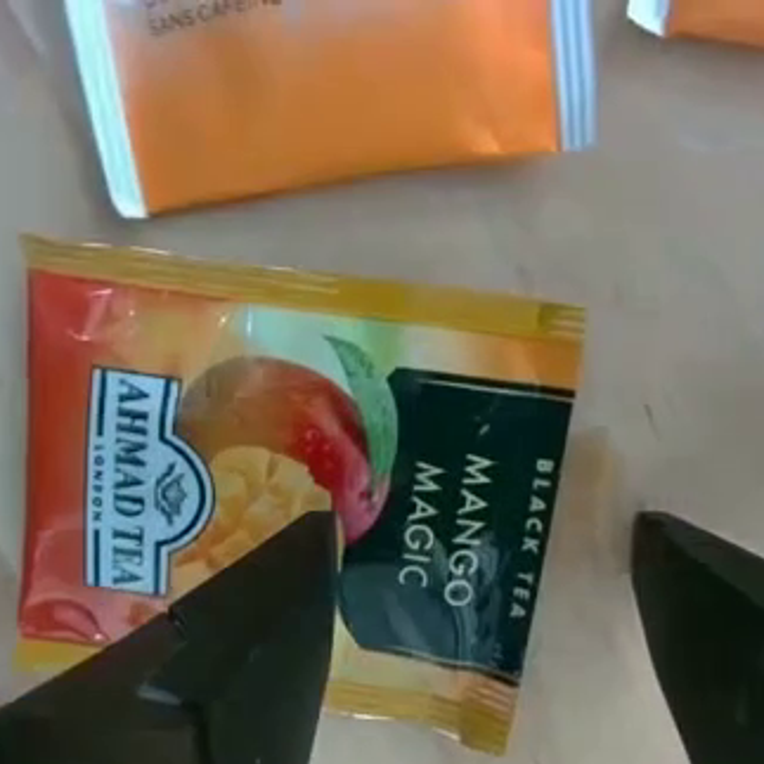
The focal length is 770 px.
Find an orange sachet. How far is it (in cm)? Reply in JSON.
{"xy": [256, 95], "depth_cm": 9.8}
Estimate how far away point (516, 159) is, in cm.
10.1
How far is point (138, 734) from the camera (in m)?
0.049
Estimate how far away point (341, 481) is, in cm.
10.7
